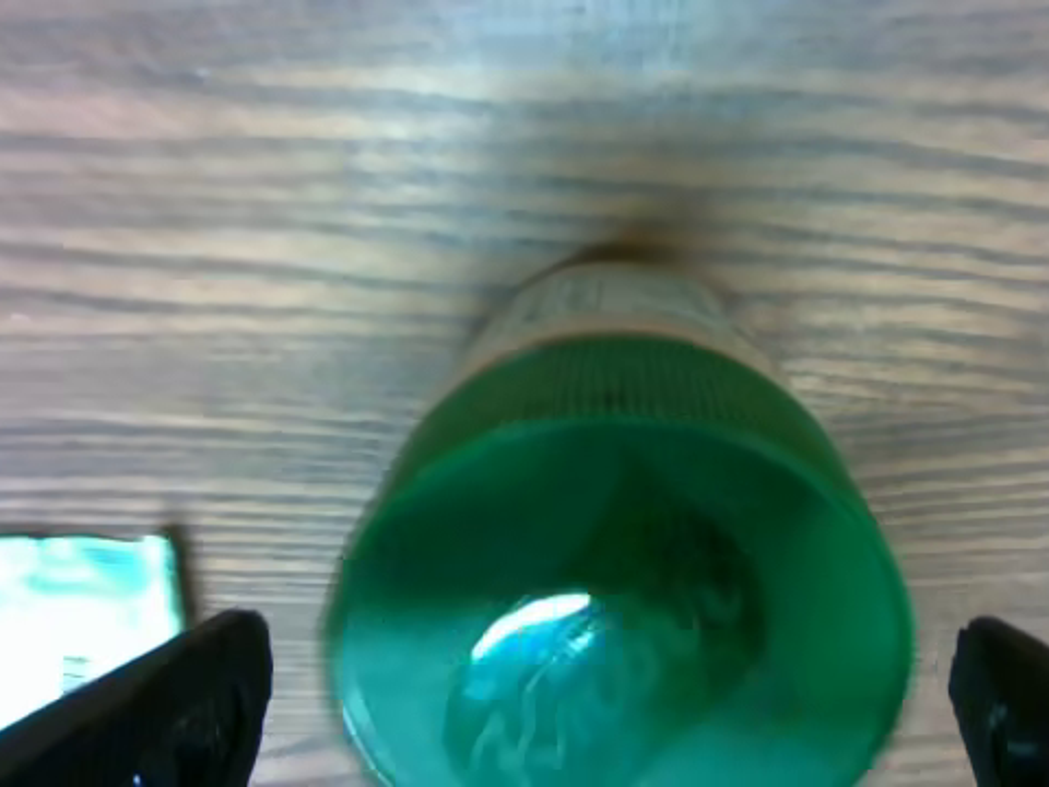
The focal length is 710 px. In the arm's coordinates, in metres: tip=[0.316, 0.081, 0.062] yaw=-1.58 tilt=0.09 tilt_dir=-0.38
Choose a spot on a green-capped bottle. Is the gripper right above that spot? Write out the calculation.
Green-capped bottle: at (619, 613)
Where the gripper would land: (615, 651)
Gap right in the picture ~ 0.000 m
Gap up in the picture ~ 0.020 m
Picture right, in the arm's axes = (cos(yaw), sin(yaw)) = (cos(-1.58), sin(-1.58)) = (-0.009, -1.000)
Picture up, in the arm's axes = (-sin(yaw), cos(yaw)) = (1.000, -0.009)
Move = gap right * picture right + gap up * picture up = 0.000 * (-0.009, -1.000) + 0.020 * (1.000, -0.009) = (0.020, 0.000) m
New position = tip + move = (0.316, 0.081) + (0.020, 0.000) = (0.336, 0.081) m
Distance to move = sqrt(0.020**2 + 0.000**2) = 0.02000 m
Lined up (within 0.02 m)? 0.02000 >= 0.02, so no
